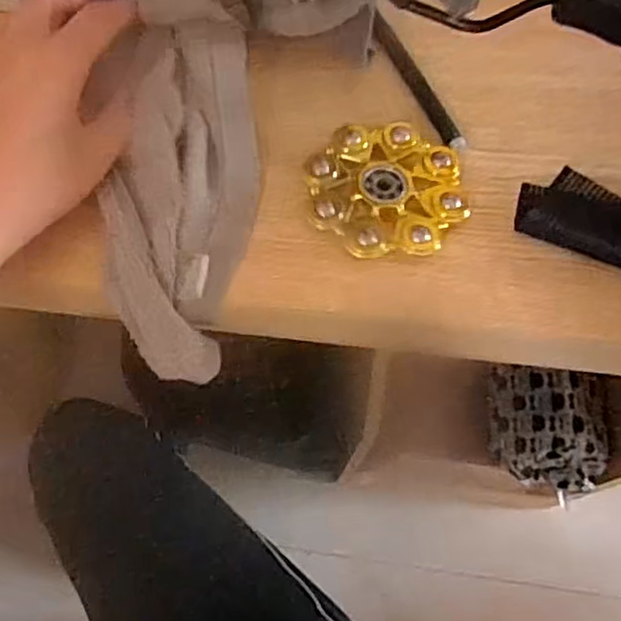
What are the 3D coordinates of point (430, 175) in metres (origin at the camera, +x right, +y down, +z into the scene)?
(0.057, -0.069, 0.321)

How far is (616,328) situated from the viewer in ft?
1.001

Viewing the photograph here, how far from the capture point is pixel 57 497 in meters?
0.524

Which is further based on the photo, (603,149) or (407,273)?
(603,149)

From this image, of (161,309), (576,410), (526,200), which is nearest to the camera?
(161,309)

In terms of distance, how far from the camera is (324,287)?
0.999ft

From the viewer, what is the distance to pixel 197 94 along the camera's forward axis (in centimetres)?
31.0

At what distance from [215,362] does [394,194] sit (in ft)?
0.401

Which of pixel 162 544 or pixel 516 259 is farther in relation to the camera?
pixel 162 544

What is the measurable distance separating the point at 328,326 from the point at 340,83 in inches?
5.70

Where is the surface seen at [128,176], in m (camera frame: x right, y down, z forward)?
(-0.089, -0.065, 0.294)

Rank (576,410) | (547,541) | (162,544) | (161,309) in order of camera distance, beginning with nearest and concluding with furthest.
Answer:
(161,309) < (162,544) < (576,410) < (547,541)

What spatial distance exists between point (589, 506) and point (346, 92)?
2.866ft

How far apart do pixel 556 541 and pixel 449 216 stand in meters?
0.878

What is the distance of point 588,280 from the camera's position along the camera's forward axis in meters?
0.309

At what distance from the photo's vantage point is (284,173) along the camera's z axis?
0.327m

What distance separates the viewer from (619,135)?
0.348 metres

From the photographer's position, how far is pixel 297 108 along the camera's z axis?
1.143 ft

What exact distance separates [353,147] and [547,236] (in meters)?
0.103

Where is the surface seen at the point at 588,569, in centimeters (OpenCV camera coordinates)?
(39.7, 37.3, 101.4)

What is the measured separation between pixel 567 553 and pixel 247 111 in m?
0.940

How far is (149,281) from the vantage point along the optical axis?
285 mm

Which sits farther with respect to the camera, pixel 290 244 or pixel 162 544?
pixel 162 544
